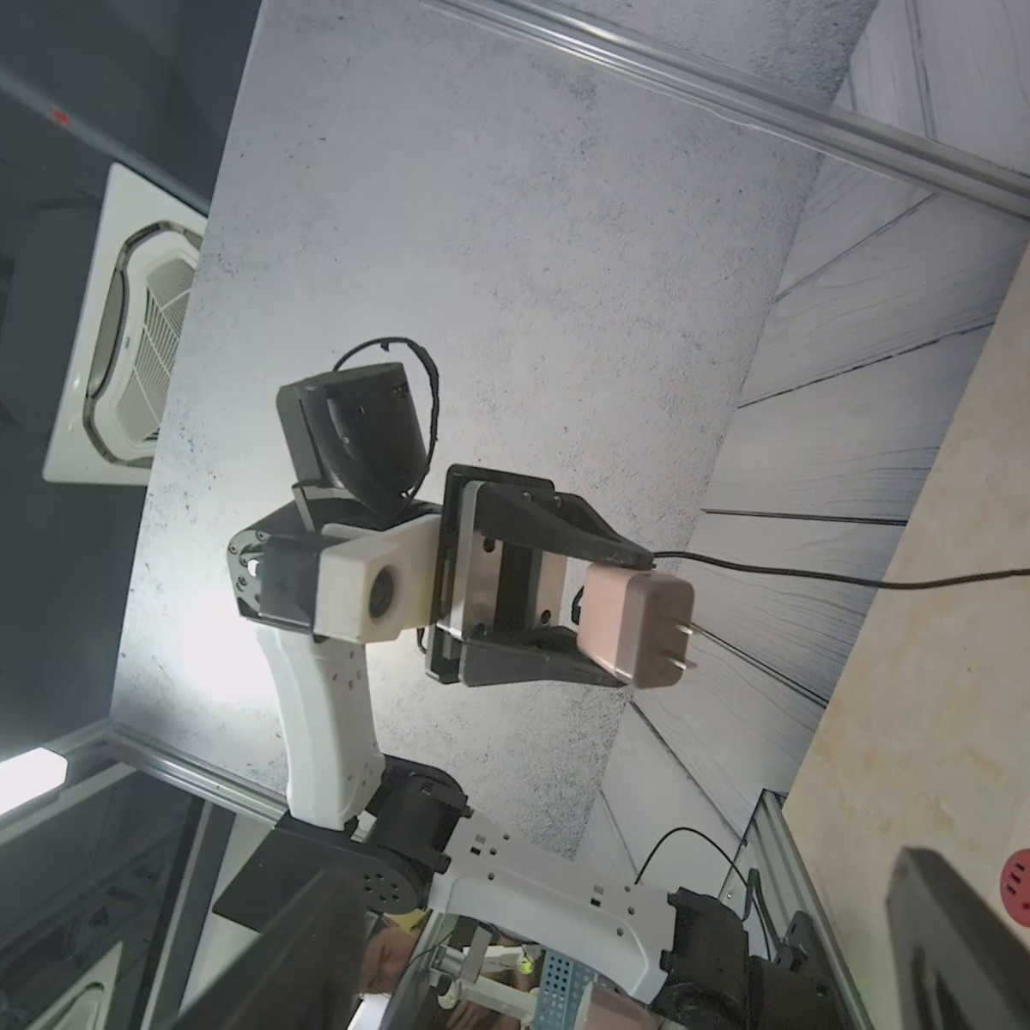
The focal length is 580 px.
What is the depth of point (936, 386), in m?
0.66
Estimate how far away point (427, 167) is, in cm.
71.3
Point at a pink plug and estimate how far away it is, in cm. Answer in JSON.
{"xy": [633, 629], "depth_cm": 20.6}
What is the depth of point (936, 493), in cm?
59.0
